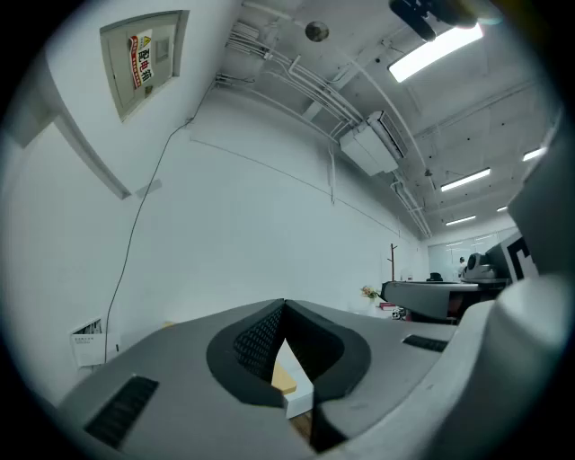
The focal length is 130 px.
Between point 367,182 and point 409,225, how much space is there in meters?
2.683

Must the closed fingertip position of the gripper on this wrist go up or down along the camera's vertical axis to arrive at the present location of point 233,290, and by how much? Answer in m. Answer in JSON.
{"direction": "down", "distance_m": 0.368}

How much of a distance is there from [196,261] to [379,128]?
232.0cm

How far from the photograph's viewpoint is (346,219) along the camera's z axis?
1.625 m

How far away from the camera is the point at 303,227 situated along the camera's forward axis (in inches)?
49.48

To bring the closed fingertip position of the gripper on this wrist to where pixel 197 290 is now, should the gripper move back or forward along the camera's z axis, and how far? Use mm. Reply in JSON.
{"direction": "forward", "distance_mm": 630}

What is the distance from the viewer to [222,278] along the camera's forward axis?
2.755ft

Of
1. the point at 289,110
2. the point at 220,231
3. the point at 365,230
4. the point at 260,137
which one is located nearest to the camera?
the point at 220,231

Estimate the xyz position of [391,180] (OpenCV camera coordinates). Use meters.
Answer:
(2.226, -1.049, 2.360)

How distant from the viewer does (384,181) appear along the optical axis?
246.5 centimetres

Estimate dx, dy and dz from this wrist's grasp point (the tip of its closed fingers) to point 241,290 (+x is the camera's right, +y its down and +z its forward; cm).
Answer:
(-32.3, 37.7, 77.2)

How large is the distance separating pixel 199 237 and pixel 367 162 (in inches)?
89.77

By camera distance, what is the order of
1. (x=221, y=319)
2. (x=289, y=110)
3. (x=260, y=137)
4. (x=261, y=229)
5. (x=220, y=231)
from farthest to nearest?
(x=289, y=110)
(x=260, y=137)
(x=261, y=229)
(x=220, y=231)
(x=221, y=319)

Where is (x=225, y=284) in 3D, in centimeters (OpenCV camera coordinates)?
(-41.3, 37.2, 83.9)

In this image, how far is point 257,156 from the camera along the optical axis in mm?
1164

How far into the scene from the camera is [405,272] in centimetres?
229.8

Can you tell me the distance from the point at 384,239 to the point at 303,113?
2401mm

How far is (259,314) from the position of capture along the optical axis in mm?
79

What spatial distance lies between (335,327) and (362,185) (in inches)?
100.26

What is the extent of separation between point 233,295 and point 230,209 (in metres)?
0.613

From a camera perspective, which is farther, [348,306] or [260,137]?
[348,306]

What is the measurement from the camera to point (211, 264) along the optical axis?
2.706 feet

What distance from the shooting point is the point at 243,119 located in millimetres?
1155

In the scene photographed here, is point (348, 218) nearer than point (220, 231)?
No

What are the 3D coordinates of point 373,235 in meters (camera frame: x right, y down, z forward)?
(1.375, 0.099, 1.926)

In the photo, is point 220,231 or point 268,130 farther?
point 268,130

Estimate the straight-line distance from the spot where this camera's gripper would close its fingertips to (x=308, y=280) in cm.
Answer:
114.8
